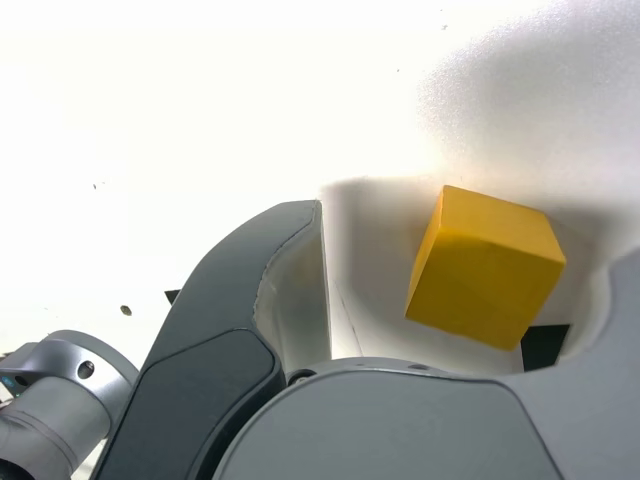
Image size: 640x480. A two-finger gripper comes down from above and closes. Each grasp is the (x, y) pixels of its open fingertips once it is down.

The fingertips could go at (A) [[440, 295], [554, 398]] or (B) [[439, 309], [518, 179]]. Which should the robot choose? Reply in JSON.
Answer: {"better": "B", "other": "finger_hits_object"}

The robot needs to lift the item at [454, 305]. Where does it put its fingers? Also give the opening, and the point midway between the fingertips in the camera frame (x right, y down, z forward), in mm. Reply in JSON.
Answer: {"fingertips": [[388, 223], [586, 242]], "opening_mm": 73, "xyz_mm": [65, -3, 152]}

